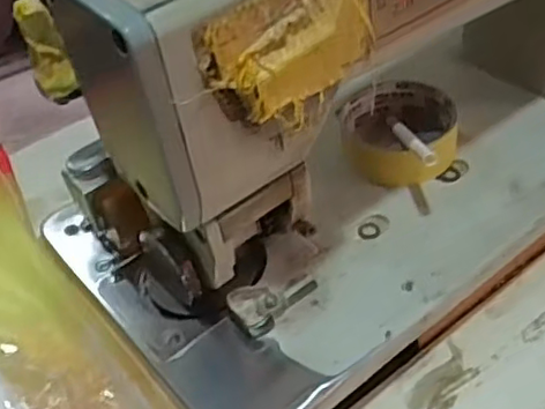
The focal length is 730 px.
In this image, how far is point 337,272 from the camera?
439 mm

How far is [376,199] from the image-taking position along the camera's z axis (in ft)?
1.57

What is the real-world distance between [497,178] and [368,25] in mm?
176

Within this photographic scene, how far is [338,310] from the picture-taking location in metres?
0.42

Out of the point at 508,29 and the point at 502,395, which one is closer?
the point at 502,395

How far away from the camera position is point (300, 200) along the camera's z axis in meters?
0.41

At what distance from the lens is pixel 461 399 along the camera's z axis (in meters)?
0.42

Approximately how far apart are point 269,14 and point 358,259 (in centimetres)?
18.3

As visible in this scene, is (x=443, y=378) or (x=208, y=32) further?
(x=443, y=378)

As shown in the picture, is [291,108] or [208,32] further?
[291,108]

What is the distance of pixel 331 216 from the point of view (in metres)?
0.47

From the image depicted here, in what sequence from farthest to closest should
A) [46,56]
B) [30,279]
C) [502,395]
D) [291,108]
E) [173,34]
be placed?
[30,279] → [502,395] → [46,56] → [291,108] → [173,34]

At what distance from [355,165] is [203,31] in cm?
22.4

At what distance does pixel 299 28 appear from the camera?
31.8 centimetres

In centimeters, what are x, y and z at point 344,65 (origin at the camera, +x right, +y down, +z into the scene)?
(3.5, -6.8, 35.2)

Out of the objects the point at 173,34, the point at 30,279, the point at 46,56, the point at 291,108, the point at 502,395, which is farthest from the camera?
the point at 30,279

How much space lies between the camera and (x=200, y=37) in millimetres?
298

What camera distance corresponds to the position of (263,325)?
1.348 feet

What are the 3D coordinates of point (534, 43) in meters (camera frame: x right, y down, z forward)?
(0.187, -0.115, 0.511)

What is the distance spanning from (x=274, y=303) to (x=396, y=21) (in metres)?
0.17

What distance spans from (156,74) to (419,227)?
0.23 metres

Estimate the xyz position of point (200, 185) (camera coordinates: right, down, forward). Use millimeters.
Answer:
(-34, -9, 345)

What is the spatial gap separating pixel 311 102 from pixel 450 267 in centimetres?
15.5
